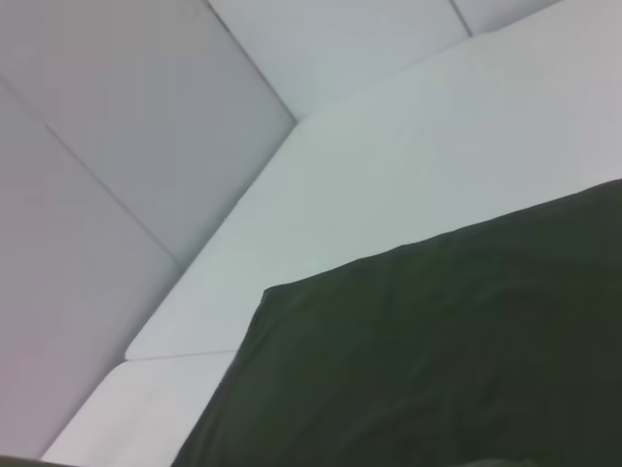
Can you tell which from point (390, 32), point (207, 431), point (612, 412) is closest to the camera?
point (612, 412)

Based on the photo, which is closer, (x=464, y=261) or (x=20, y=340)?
(x=464, y=261)

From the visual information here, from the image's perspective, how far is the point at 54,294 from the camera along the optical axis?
2.837 ft

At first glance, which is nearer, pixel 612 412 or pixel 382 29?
pixel 612 412

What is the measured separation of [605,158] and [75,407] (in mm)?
722

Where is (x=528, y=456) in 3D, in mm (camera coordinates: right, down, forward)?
(124, 127, 355)

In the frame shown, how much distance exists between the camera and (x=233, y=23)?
1.14 m

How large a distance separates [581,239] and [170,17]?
845mm

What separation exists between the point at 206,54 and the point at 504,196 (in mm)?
718

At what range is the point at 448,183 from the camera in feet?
2.16

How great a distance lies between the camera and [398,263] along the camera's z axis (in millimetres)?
602

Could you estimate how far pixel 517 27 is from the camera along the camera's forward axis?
872 millimetres

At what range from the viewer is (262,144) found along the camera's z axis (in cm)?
118.2

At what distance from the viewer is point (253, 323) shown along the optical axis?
0.70 metres

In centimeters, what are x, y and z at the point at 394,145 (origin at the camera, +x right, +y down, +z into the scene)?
(11.2, -11.7, 83.2)

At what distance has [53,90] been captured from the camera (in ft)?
3.01

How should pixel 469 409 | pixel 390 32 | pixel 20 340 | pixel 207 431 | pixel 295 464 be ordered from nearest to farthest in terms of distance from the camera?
1. pixel 469 409
2. pixel 295 464
3. pixel 207 431
4. pixel 20 340
5. pixel 390 32

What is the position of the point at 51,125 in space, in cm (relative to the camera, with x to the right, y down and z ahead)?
(-37.4, -15.6, 90.5)

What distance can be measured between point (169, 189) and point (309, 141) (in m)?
0.26

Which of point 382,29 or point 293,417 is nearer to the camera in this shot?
point 293,417

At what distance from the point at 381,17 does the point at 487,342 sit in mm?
700

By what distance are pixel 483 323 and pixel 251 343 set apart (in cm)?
28.6

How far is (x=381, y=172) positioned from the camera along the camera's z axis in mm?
797
